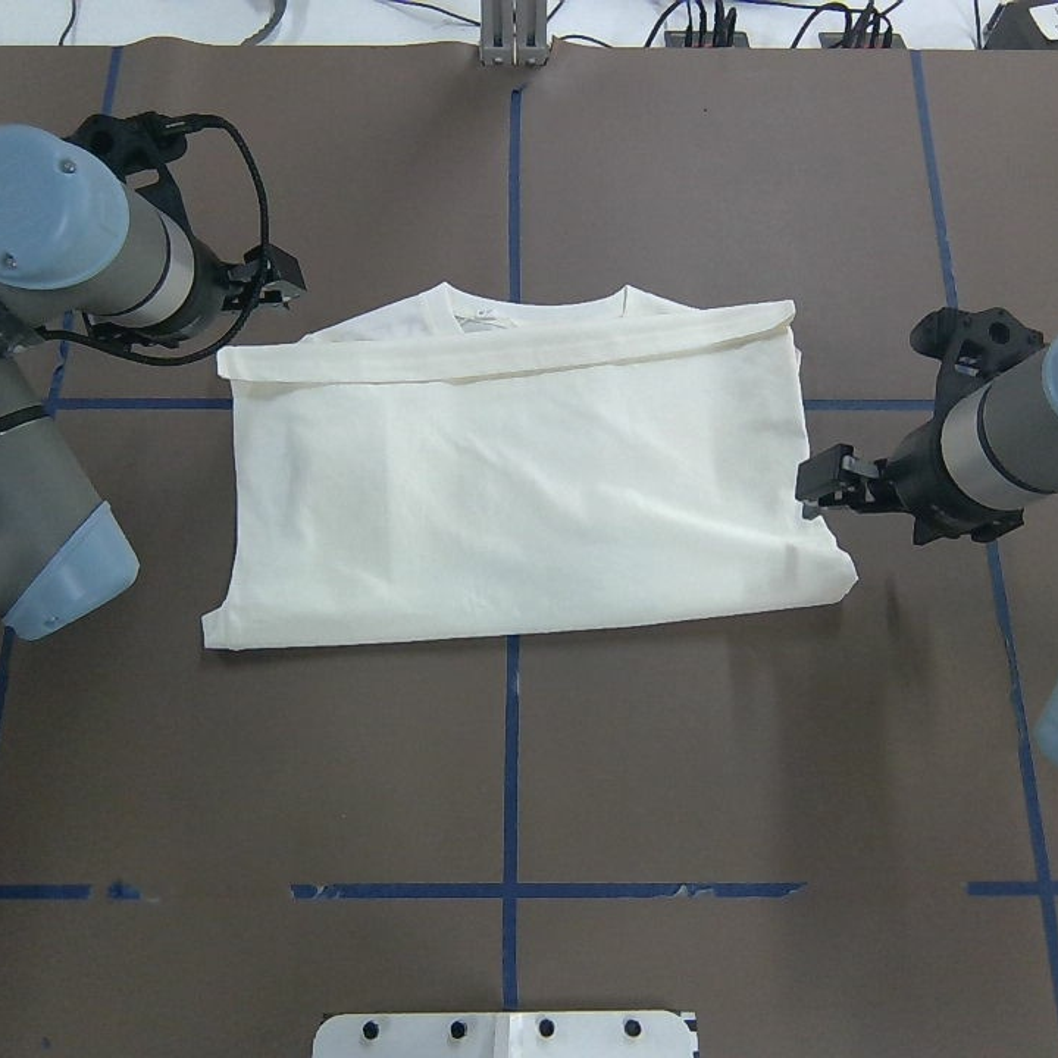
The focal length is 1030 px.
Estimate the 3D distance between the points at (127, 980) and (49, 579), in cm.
35.4
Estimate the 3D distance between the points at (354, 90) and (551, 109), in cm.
19.7
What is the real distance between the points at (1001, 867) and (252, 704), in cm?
58.1
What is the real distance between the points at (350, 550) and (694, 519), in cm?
28.0
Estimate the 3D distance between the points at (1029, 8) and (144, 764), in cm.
117.3
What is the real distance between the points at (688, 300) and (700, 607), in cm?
29.6
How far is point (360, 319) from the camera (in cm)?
92.3
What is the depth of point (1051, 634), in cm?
82.9
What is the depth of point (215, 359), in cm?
89.7
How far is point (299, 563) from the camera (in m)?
0.82
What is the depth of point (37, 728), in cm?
79.4
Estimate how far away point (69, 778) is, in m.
0.79
